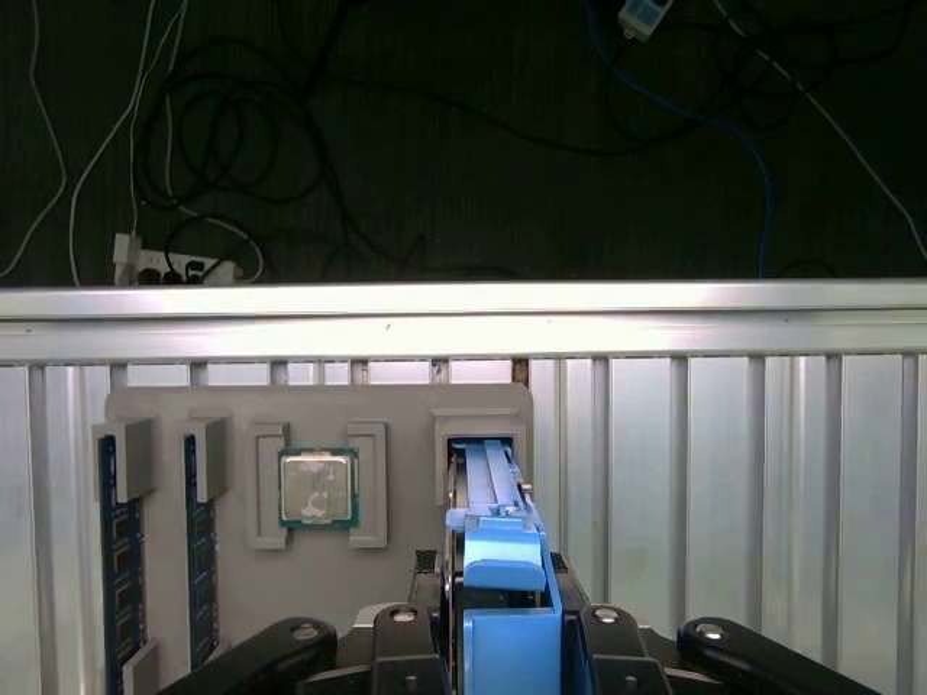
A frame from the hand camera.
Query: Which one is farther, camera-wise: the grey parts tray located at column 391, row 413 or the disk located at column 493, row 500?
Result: grey parts tray
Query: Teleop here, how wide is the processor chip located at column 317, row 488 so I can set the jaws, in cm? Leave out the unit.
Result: 3.6
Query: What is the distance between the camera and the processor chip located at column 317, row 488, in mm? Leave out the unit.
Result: 265
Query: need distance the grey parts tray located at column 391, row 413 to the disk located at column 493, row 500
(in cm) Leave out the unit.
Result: 12.1
